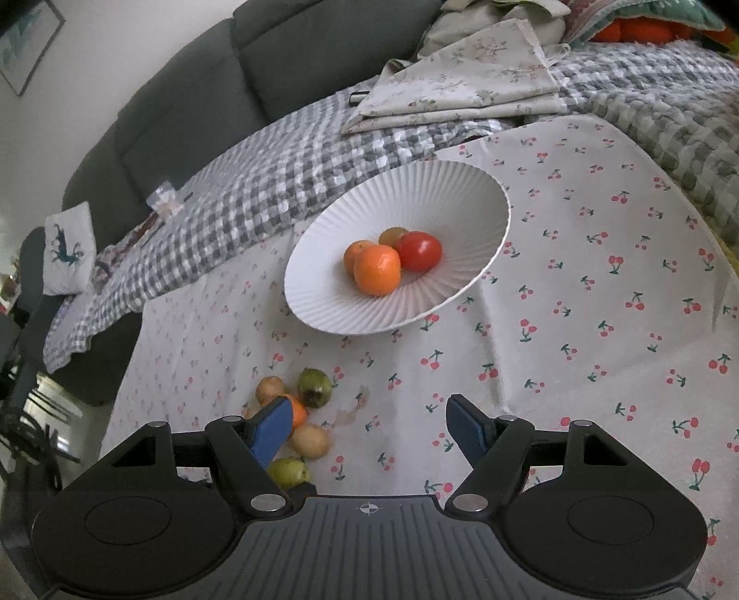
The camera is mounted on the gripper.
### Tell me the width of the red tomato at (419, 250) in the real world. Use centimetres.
3.8 centimetres

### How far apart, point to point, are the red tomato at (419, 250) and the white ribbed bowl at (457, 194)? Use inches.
3.1 inches

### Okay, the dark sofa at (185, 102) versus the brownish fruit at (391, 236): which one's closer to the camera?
the brownish fruit

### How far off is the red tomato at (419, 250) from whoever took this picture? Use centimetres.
27.8 centimetres

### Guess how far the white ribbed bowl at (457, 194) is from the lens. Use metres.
0.304 metres

